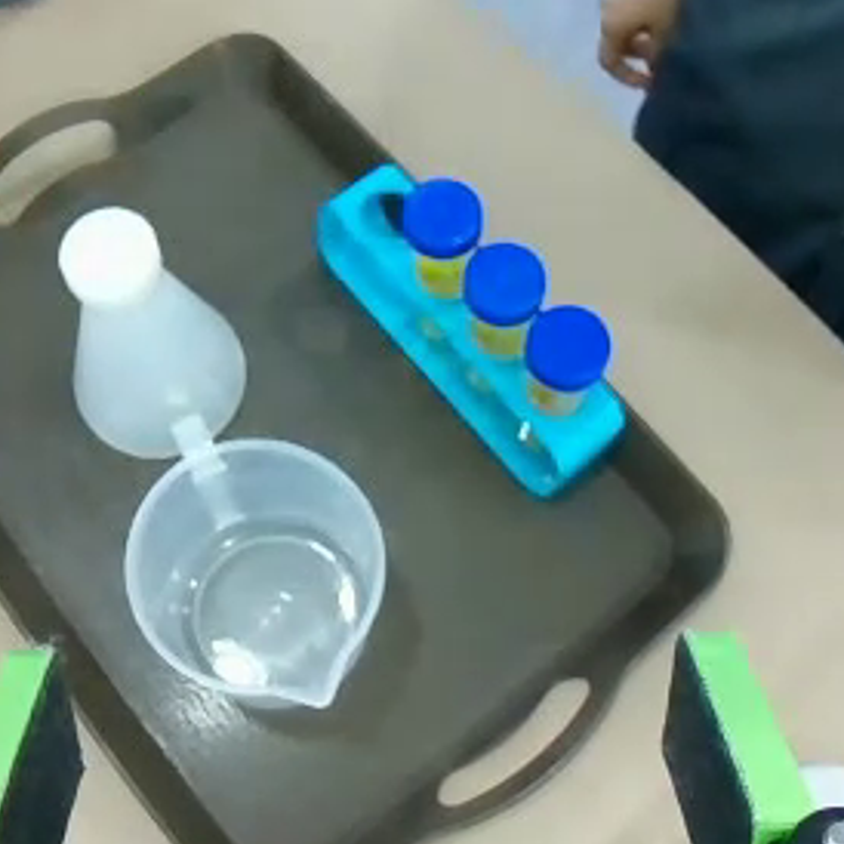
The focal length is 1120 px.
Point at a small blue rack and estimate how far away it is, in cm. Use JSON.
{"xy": [549, 451], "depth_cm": 48.3}
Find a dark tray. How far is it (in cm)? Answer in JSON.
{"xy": [522, 592], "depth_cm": 51.0}
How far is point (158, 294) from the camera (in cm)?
44.3
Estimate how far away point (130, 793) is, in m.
0.477
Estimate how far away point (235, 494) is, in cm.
44.8
